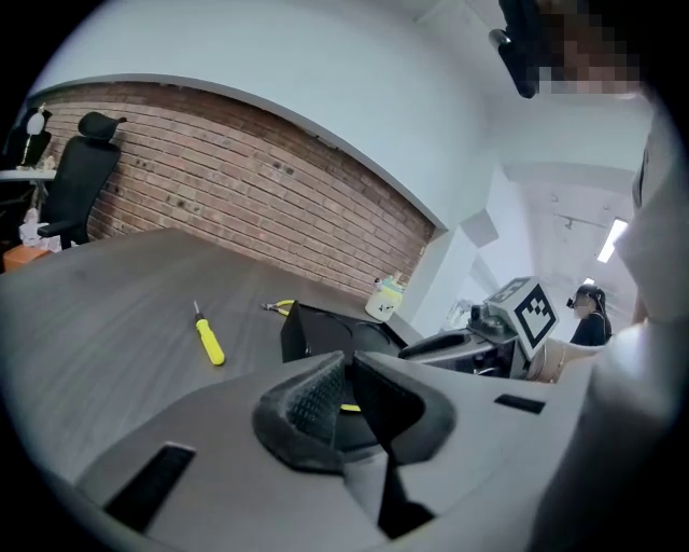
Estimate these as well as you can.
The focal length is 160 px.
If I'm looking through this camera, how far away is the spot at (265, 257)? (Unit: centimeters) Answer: approximately 79.1 cm
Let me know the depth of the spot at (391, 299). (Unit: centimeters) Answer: approximately 64.8 cm
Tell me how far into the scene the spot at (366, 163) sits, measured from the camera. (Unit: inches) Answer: approximately 29.5 in
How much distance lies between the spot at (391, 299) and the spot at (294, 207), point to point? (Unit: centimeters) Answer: approximately 63.8 cm
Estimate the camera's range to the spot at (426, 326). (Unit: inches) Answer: approximately 45.1 in
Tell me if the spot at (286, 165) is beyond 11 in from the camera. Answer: yes
